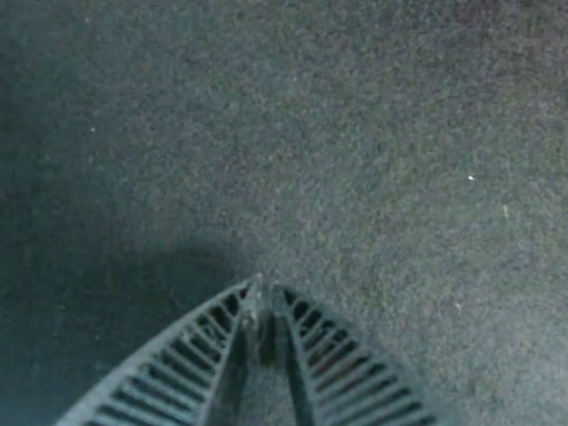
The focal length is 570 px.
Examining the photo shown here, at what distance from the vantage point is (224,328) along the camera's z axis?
115mm

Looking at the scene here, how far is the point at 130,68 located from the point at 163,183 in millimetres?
37

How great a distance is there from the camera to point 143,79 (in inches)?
6.68

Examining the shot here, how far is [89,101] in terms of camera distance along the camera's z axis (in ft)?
0.551

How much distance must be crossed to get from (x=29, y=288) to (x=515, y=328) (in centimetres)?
13.0

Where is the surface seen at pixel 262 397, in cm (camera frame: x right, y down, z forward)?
(-0.5, 4.6, 14.4)

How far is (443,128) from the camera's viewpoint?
165 millimetres

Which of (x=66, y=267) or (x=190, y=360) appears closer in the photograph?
(x=190, y=360)

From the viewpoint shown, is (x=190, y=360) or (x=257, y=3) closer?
(x=190, y=360)

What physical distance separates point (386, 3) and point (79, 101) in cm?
9.7

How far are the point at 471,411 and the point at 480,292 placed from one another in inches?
1.22

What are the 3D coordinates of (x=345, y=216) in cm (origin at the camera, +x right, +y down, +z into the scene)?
(1.7, 0.1, 15.9)

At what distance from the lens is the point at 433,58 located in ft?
0.560

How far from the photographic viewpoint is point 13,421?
147mm

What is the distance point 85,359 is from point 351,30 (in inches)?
4.71

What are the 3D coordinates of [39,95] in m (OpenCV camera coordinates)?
(-0.070, -0.034, 0.169)

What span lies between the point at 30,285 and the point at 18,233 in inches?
0.59

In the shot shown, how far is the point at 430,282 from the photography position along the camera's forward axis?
0.506 ft

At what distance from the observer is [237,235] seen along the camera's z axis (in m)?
0.158

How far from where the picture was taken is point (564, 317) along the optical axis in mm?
151
